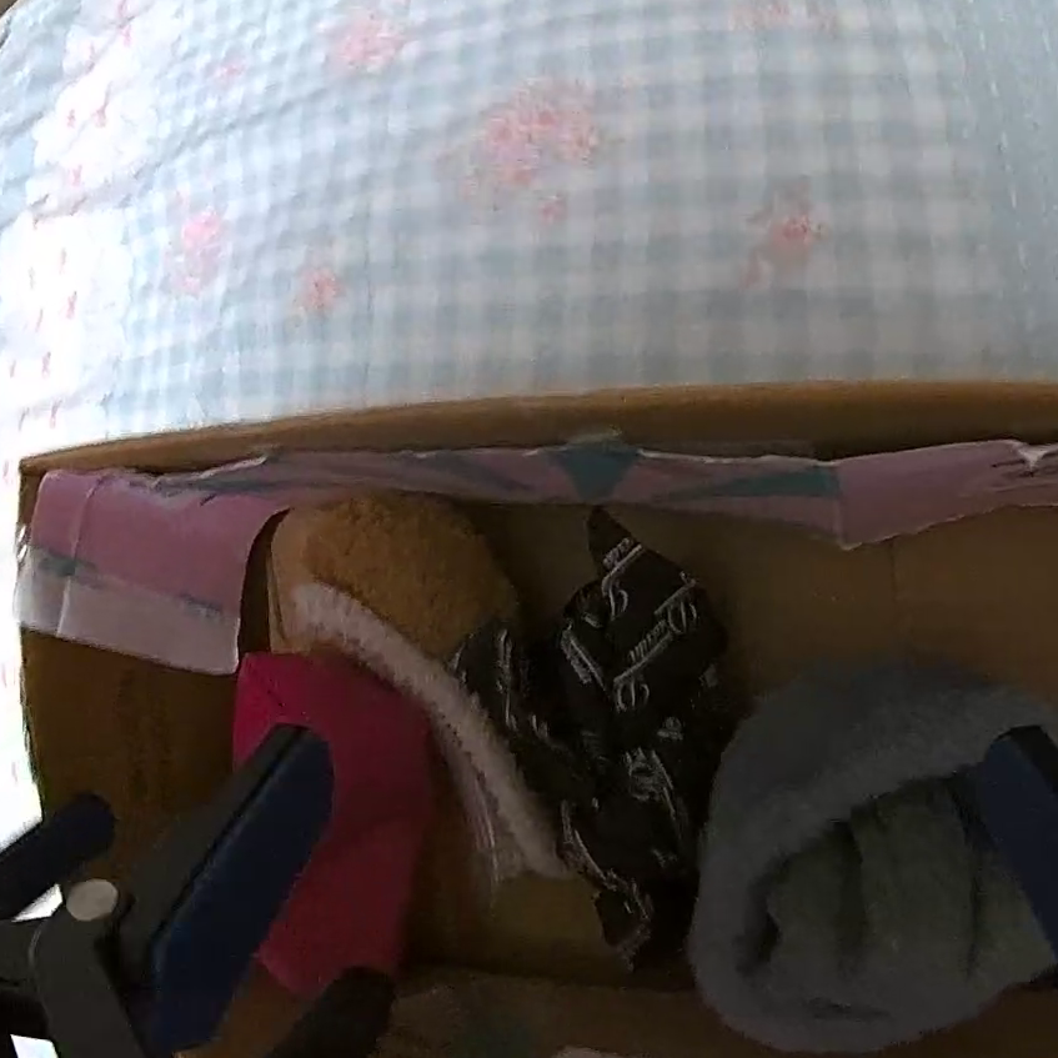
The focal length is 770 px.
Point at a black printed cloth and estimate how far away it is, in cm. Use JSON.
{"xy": [640, 663], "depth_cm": 18.8}
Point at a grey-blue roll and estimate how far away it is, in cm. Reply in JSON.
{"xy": [852, 863], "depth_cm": 13.6}
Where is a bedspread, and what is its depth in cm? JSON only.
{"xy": [652, 101], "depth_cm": 20.6}
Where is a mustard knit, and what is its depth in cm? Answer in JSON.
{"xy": [390, 563], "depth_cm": 19.1}
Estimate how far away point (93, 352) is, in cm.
28.8
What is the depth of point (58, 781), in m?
0.162
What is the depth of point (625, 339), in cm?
20.6
